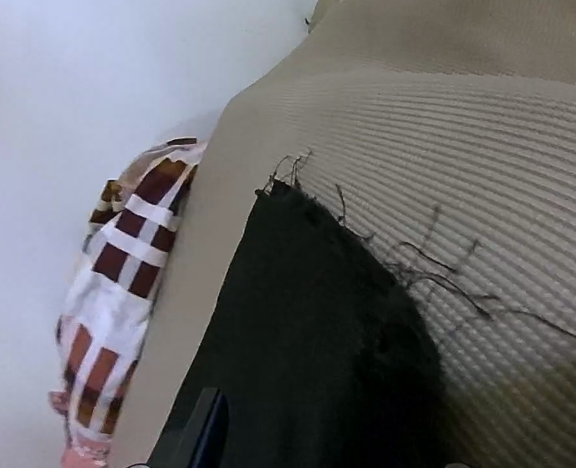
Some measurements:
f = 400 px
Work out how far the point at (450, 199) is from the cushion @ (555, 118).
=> Approximately 4.0 cm
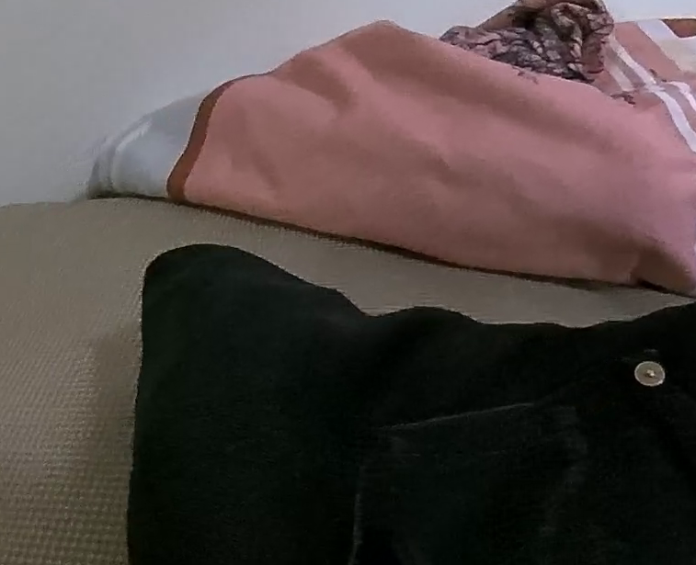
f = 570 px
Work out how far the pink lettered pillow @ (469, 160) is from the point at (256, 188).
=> Approximately 11.4 cm
